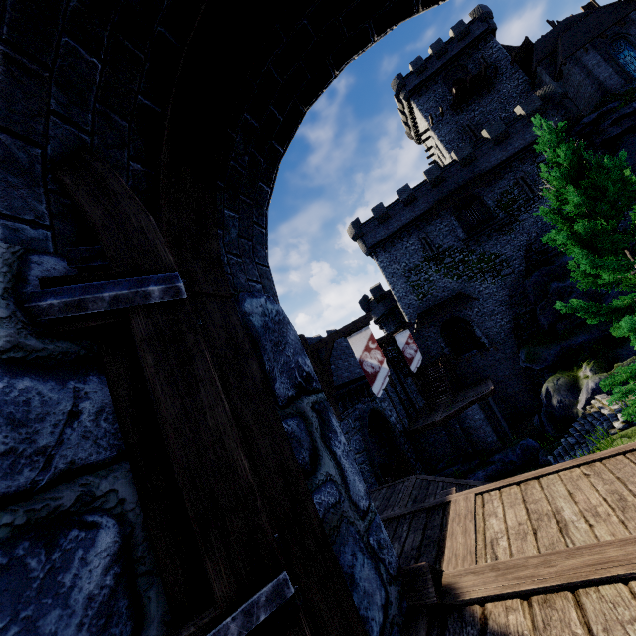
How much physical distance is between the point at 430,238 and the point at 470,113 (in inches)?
647

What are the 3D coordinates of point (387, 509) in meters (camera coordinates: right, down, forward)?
(2.27, 6.29, 10.46)

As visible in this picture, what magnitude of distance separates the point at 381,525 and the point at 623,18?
1629 inches

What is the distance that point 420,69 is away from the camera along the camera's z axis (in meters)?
37.1

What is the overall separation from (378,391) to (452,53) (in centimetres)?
4212

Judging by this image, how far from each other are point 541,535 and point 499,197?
32272 millimetres

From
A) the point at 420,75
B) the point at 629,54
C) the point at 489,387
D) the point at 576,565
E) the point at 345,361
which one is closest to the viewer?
the point at 576,565

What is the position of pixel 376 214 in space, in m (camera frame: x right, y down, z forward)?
(5.99, -10.71, 32.78)

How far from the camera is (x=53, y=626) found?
0.75 metres

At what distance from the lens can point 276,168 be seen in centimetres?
266

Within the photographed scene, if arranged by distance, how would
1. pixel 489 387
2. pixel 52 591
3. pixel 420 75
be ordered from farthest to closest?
pixel 420 75 → pixel 489 387 → pixel 52 591

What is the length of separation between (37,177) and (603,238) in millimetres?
9136

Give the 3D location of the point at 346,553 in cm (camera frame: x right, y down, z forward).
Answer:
(15, 129, 174)

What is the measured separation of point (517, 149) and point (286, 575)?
35.8 m

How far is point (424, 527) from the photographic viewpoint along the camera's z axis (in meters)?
4.00

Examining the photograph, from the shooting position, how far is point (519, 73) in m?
33.4

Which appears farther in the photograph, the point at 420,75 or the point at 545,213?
the point at 420,75

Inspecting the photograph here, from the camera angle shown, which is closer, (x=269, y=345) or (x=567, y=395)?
(x=269, y=345)

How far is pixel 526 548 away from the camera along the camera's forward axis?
9.31 feet

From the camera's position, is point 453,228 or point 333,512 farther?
point 453,228

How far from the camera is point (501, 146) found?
93.6 feet

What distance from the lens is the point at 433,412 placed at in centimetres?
2327

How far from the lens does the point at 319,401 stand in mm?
2309
